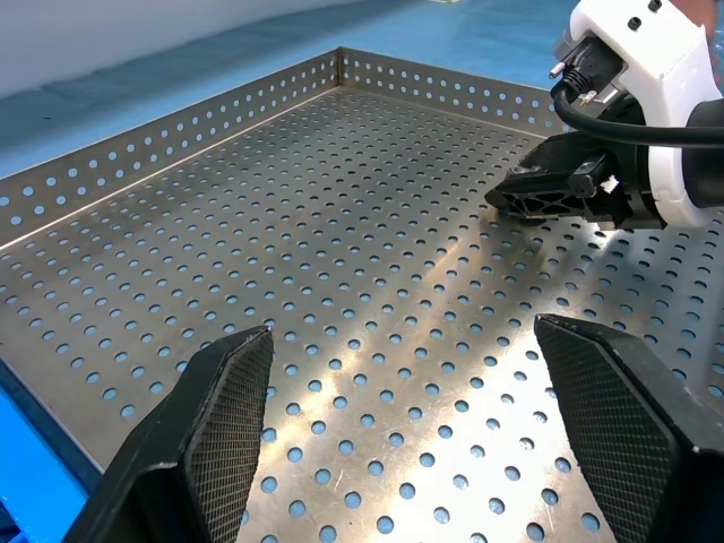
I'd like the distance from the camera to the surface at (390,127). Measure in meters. It's roughly 0.41 m from the lens.
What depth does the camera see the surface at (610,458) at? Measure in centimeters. 7 cm.
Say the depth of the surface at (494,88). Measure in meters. Looks like 0.39 m.
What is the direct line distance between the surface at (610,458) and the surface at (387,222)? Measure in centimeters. My estimate is 24 cm.
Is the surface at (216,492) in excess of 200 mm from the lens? Nope
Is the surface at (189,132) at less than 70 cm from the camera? Yep
